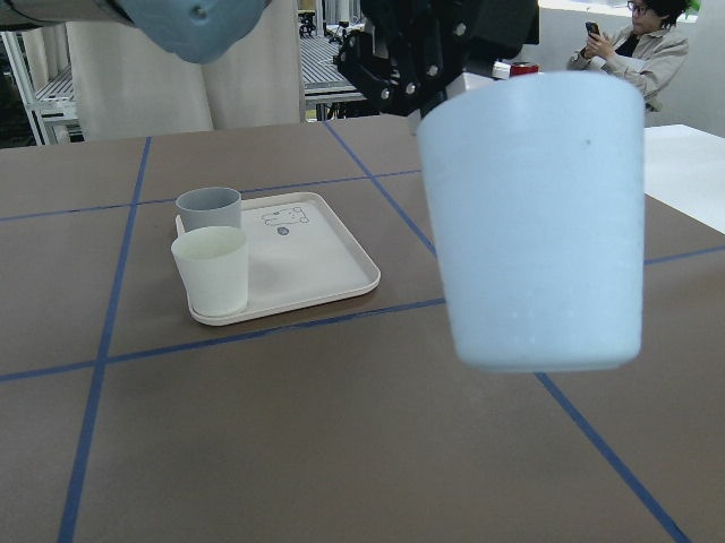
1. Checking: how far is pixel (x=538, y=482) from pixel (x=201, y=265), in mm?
359 mm
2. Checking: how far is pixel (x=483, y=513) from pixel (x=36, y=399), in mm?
394 mm
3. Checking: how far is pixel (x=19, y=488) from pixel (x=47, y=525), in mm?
47 mm
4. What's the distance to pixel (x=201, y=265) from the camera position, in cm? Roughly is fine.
52 cm
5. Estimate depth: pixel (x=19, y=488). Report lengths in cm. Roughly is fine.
39 cm
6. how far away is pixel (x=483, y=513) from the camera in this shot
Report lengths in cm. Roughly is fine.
37 cm
